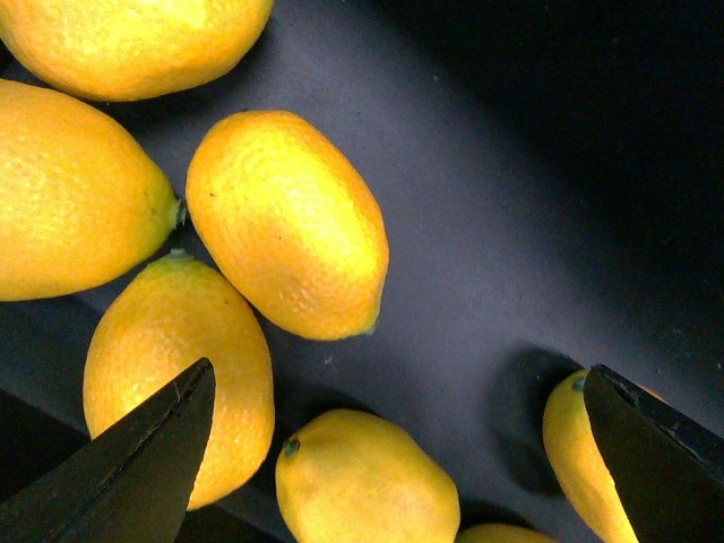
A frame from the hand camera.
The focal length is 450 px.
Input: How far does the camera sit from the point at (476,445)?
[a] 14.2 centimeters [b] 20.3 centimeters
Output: [b] 20.3 centimeters
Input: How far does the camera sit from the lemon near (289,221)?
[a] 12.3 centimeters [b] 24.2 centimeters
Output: [a] 12.3 centimeters
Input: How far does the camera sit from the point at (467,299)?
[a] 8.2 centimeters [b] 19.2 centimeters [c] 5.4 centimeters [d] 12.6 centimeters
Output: [b] 19.2 centimeters
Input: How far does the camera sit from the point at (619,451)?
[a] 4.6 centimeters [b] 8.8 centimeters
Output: [b] 8.8 centimeters
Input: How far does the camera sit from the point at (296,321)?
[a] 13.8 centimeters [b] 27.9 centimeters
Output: [a] 13.8 centimeters
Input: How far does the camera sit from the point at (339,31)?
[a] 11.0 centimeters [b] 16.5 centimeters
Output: [b] 16.5 centimeters
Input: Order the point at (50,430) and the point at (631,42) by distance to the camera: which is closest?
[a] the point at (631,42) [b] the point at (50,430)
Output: [b] the point at (50,430)
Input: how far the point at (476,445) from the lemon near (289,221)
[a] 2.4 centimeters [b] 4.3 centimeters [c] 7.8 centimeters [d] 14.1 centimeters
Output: [d] 14.1 centimeters
